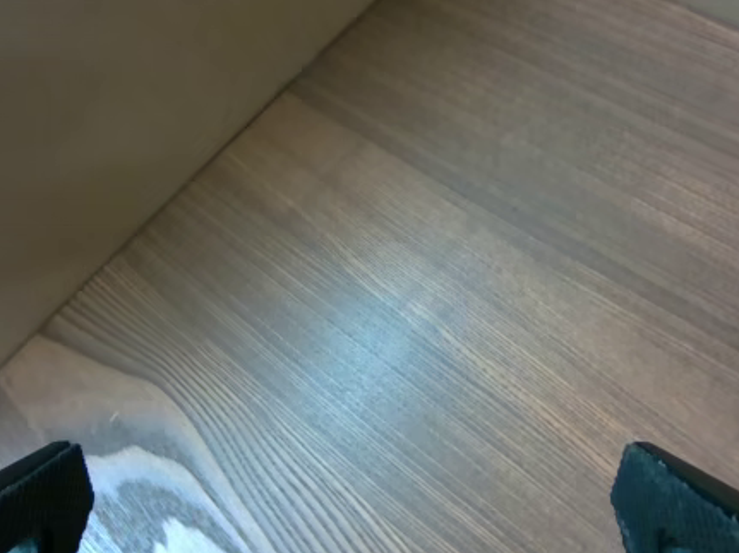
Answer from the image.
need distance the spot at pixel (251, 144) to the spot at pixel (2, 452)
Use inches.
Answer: 13.4 inches
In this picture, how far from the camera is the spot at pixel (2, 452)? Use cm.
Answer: 45.1 centimetres
